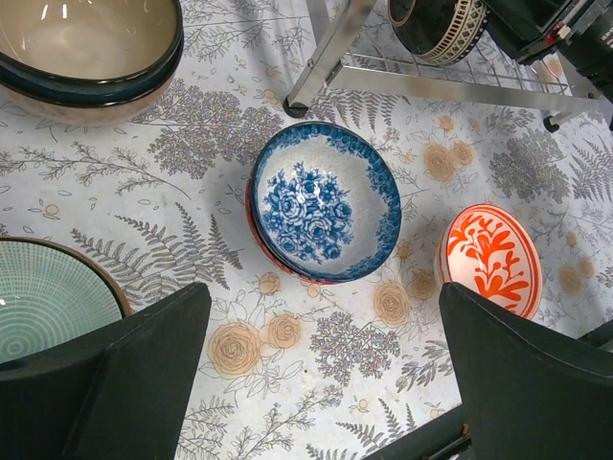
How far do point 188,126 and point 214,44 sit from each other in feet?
0.29

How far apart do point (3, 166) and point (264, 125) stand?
0.20 meters

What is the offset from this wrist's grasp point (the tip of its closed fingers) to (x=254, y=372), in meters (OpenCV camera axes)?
(-0.047, 0.087, 0.162)

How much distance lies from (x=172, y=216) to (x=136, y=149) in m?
0.06

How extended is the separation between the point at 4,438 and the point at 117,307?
17.5 centimetres

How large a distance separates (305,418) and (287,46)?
34.1 cm

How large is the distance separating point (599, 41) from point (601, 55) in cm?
1.2

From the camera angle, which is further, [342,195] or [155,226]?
[342,195]

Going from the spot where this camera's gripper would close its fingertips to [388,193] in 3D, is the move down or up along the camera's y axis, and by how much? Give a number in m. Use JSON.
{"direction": "up", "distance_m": 0.049}

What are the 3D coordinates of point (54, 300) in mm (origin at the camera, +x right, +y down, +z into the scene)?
(-138, 39, 234)

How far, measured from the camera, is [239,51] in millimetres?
388

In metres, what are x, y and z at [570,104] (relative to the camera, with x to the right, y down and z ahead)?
(0.336, -0.160, 0.502)

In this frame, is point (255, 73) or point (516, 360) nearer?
point (516, 360)

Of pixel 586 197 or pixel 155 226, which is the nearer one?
pixel 155 226

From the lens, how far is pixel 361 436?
32.7cm

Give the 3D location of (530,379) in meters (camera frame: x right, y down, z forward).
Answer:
(0.046, 0.031, 0.081)

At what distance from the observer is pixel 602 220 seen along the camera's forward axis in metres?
0.53

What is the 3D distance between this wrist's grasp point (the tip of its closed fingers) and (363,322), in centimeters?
22.0

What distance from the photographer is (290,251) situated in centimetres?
31.4

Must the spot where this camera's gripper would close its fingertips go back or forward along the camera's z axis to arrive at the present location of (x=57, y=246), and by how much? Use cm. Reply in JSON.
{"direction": "forward", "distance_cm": 7.2}

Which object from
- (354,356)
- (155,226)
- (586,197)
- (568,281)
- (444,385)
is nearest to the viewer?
(155,226)

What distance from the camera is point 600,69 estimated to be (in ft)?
1.08

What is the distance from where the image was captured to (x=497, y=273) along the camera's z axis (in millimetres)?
400

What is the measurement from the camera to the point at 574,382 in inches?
2.58

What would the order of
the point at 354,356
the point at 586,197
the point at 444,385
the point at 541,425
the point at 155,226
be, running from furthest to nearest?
the point at 586,197
the point at 444,385
the point at 354,356
the point at 155,226
the point at 541,425

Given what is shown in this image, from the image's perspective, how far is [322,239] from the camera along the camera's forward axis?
0.33 meters

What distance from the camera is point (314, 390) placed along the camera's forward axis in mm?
324
